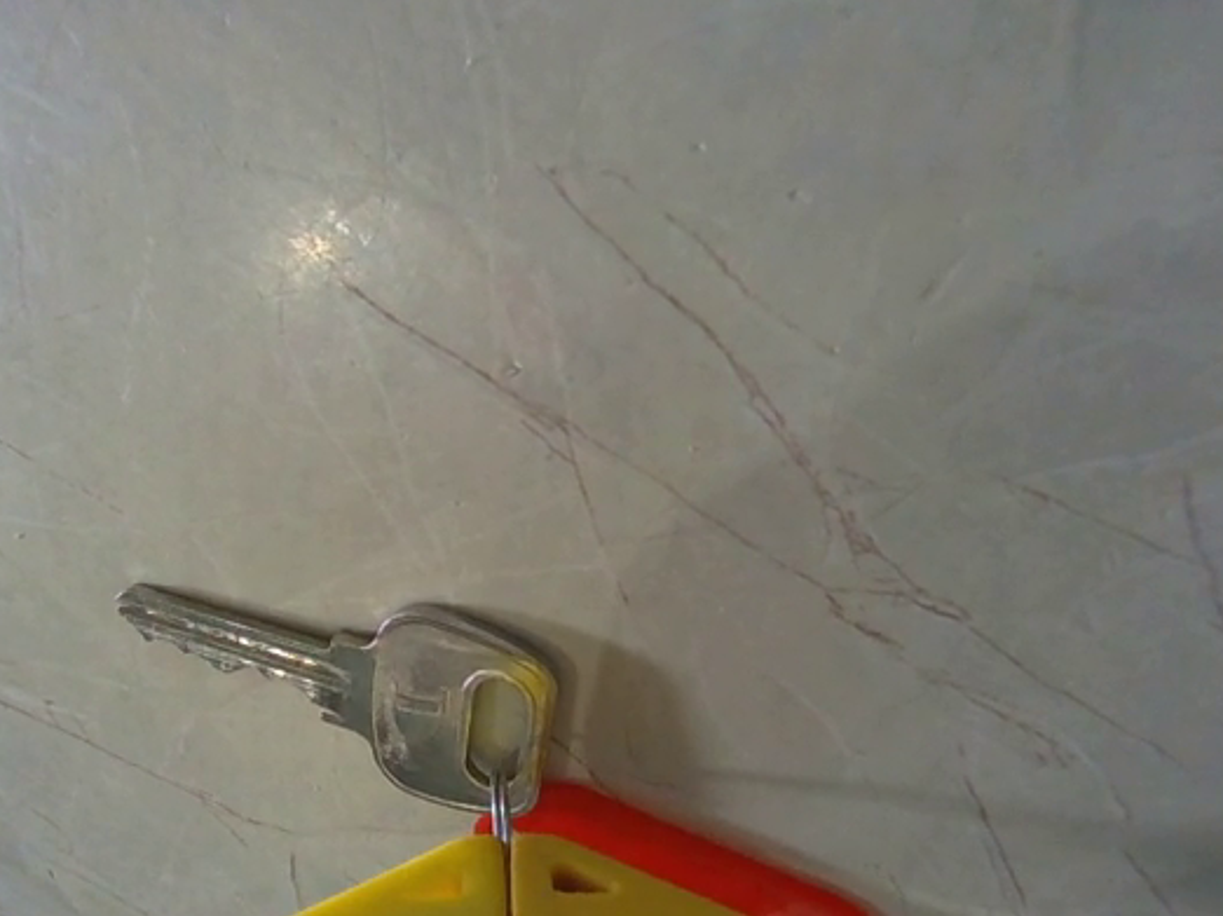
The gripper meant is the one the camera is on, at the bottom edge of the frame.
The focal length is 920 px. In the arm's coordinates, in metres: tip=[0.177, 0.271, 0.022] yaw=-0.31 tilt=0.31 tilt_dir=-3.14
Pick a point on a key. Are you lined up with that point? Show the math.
Key: at (387, 694)
Where the gripper would land: (534, 813)
Error right in the image ≈ -0.018 m
Error up in the image ≈ 0.012 m
Image right, in the arm's axes = (cos(yaw), sin(yaw)) = (cos(-0.31), sin(-0.31)) = (0.952, -0.305)
Image up, in the arm's axes = (-sin(yaw), cos(yaw)) = (0.305, 0.952)
Move = error right * image right + error up * image up = -0.018 * (0.952, -0.305) + 0.012 * (0.305, 0.952) = (-0.013, 0.017) m
Goal = tip + move = (0.177, 0.271) + (-0.013, 0.017) = (0.164, 0.288) m
Distance to move = sqrt((-0.013)^2 + 0.017^2) = 0.021 m
Lined up (within 0.02 m)? 0.021 >= 0.02, so no
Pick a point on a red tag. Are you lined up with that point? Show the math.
Red tag: at (739, 870)
Where the gripper would land: (534, 813)
Error right in the image ≈ 0.022 m
Error up in the image ≈ -0.003 m
Image right, in the arm's axes = (cos(yaw), sin(yaw)) = (cos(-0.31), sin(-0.31)) = (0.952, -0.305)
Image up, in the arm's axes = (-sin(yaw), cos(yaw)) = (0.305, 0.952)
Move = error right * image right + error up * image up = 0.022 * (0.952, -0.305) + (-0.003) * (0.305, 0.952) = (0.020, -0.010) m
Goal = tip + move = (0.177, 0.271) + (0.020, -0.010) = (0.197, 0.261) m
Distance to move = sqrt(0.020^2 + (-0.010)^2) = 0.022 m
Lined up (within 0.02 m)? 0.022 >= 0.02, so no
